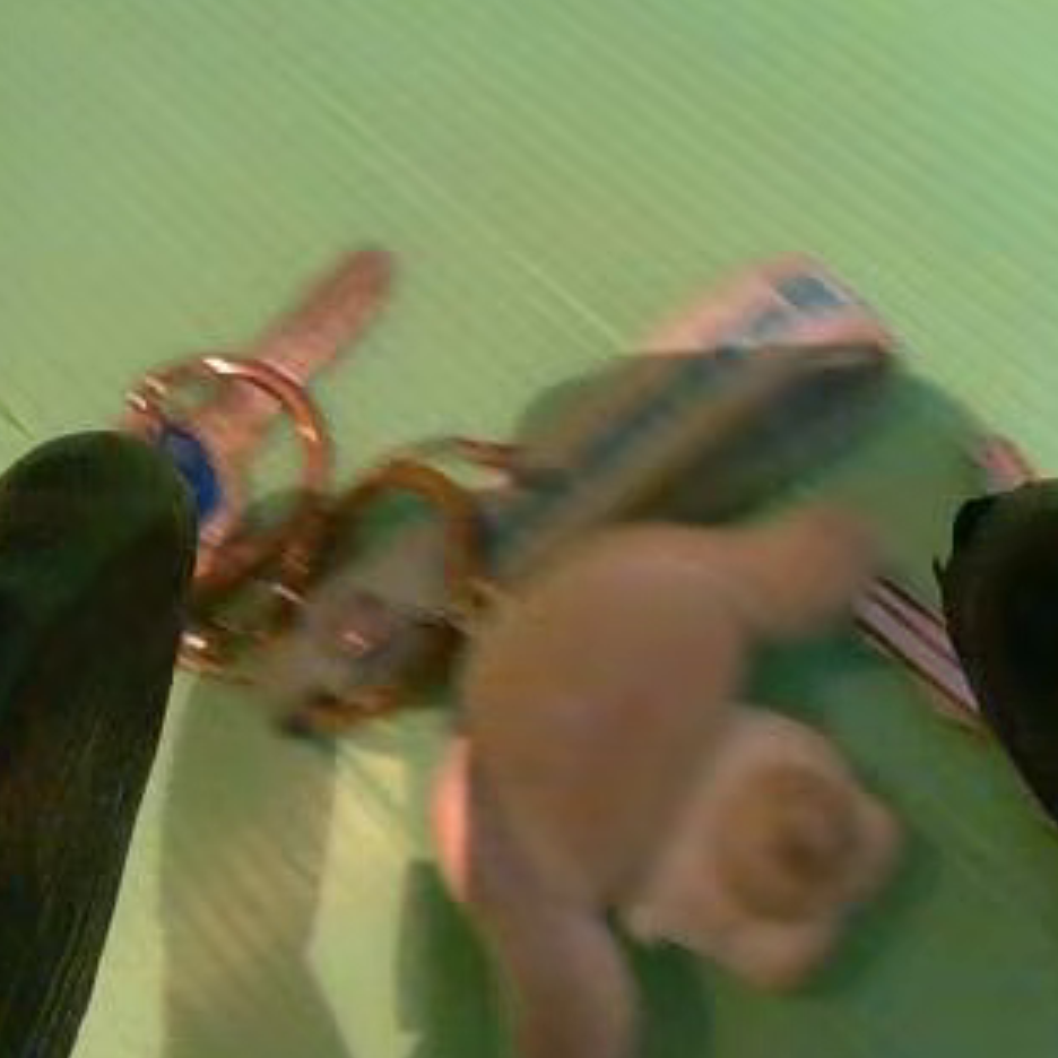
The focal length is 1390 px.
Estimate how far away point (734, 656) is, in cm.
11.4
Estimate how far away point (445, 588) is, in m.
0.13
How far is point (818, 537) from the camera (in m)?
0.12
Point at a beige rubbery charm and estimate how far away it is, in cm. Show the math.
Location: (608, 785)
Edges: (435, 824), (861, 788)
Apparent size = sqrt((861 - 435)^2 + (824 - 788)^2) = 428 px
Physical size ≈ 3.6 cm
Depth = focal length * physical size / apparent size = 1390 * 3.6 / 428 = 11.7 cm
